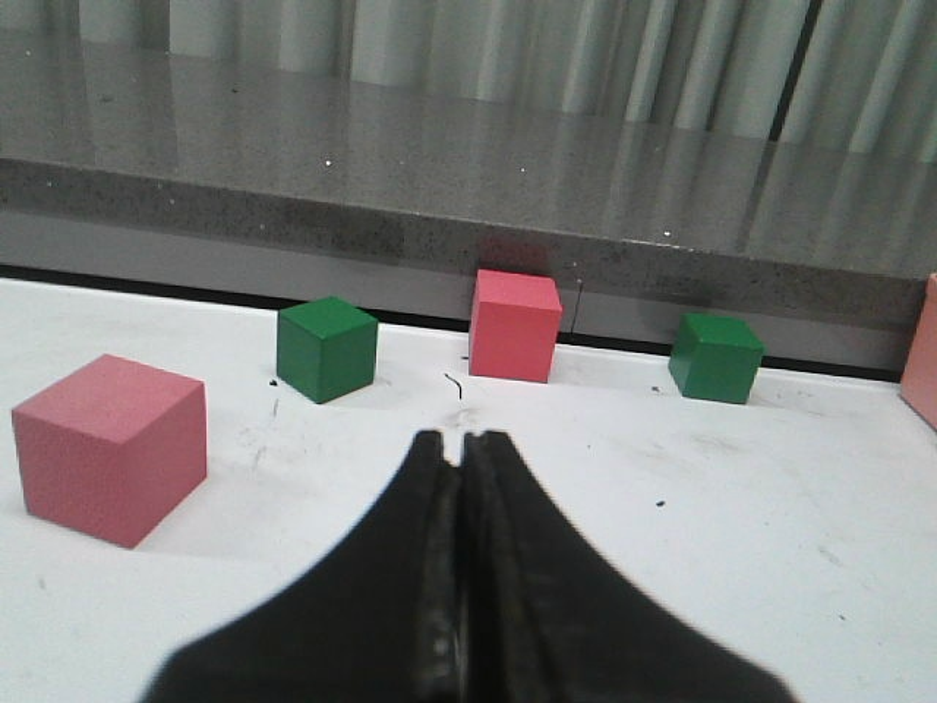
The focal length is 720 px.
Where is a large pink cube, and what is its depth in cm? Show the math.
Location: (109, 447)
Edge pixels: (11, 419), (205, 476)
Size in pixels = √((205 - 11)² + (476 - 419)²) = 202 px
Real size ≈ 9.5 cm
Depth = focal length × real size / size in pixels = 720 × 9.5 / 202 = 33.9 cm
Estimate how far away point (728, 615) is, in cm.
35.1
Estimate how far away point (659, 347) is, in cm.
60.3
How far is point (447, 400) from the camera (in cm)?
49.3
